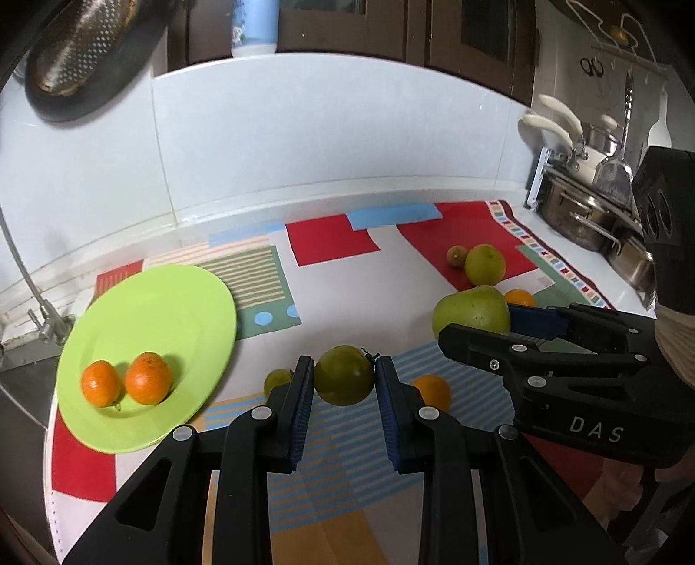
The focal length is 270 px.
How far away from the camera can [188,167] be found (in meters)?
0.267

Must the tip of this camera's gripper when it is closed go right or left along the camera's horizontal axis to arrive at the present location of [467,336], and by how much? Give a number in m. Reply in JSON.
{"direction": "right", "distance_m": 0.062}

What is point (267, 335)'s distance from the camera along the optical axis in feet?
0.748

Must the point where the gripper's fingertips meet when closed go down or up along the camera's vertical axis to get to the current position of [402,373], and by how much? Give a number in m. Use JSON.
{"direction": "down", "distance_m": 0.028}

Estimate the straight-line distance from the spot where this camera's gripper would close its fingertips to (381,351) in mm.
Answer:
95

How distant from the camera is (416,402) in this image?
0.087 metres

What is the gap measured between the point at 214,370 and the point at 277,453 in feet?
0.455

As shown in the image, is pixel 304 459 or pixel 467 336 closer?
pixel 467 336

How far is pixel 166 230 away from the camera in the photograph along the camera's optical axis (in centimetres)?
29.4

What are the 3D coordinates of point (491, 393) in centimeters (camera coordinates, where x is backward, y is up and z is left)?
(-18.6, -8.1, -12.1)

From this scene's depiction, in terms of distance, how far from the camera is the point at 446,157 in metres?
0.396

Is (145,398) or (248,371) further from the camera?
(248,371)

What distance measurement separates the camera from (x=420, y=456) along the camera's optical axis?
2.49 inches

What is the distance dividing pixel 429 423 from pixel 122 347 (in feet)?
0.917

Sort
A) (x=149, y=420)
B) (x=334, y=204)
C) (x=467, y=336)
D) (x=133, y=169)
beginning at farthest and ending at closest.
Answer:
(x=334, y=204)
(x=133, y=169)
(x=149, y=420)
(x=467, y=336)

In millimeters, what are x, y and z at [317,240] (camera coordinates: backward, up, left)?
(-335, 69, 34)

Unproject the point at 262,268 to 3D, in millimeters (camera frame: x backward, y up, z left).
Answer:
(-297, 31, 94)

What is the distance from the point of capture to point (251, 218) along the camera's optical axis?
1.096 feet

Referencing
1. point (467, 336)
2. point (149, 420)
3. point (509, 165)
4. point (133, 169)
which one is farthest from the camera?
point (509, 165)

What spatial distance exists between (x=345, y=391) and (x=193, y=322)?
181 mm

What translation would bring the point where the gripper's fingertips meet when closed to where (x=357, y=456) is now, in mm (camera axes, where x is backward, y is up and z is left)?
(-22, -72, -9)

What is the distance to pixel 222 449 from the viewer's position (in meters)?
0.063

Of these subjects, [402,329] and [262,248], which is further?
[262,248]

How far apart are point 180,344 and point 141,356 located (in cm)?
5.4

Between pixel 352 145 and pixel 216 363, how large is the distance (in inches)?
12.65

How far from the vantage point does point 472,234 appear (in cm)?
37.6

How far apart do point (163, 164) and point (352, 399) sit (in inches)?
13.35
